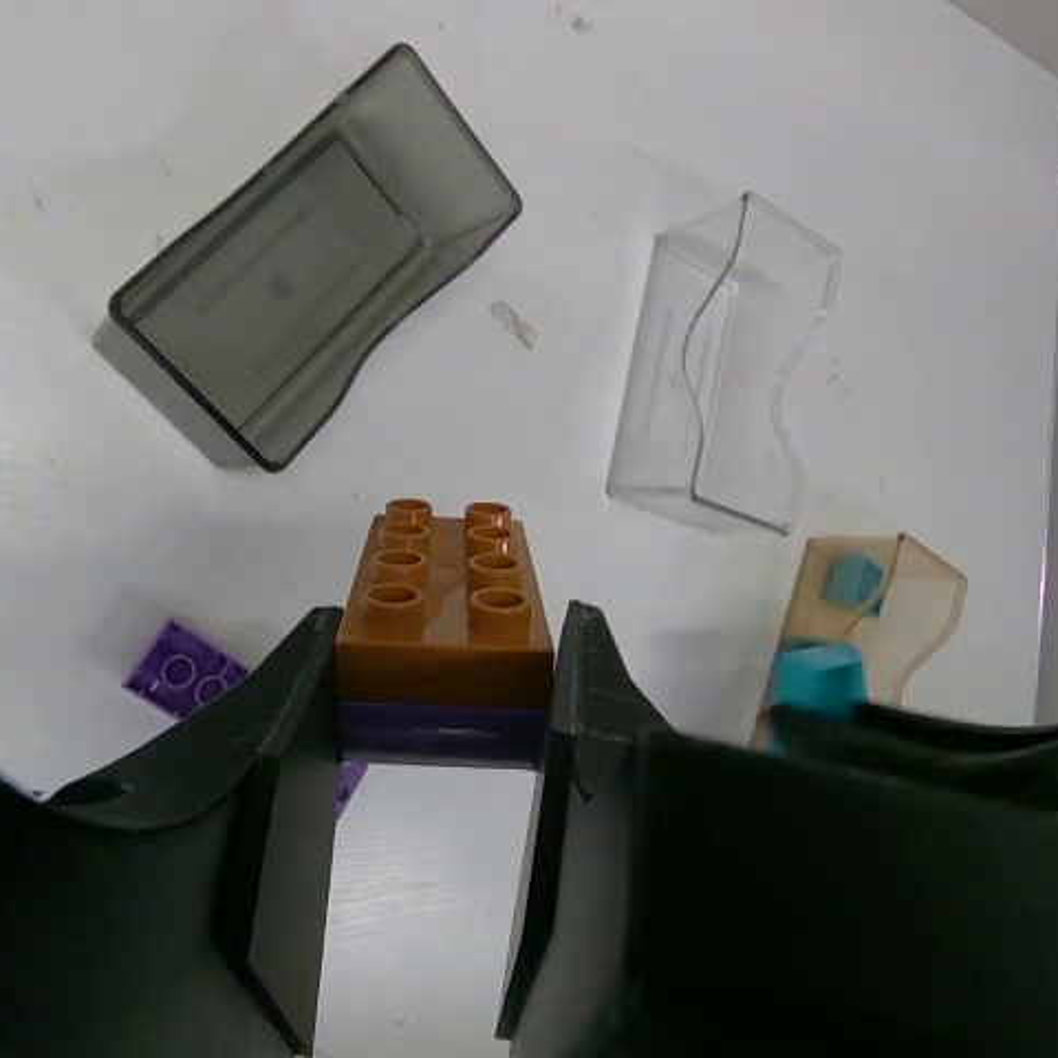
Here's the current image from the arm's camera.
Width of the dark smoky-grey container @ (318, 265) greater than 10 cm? Nope.
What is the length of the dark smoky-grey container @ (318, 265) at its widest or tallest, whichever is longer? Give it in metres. 0.167 m.
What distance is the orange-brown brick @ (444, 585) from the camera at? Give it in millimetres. 150 mm.
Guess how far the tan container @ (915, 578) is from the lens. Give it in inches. 21.8 in.
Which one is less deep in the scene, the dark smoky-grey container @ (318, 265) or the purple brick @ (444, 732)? The purple brick.
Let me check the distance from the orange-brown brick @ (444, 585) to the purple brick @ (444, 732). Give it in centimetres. 2.8 cm.
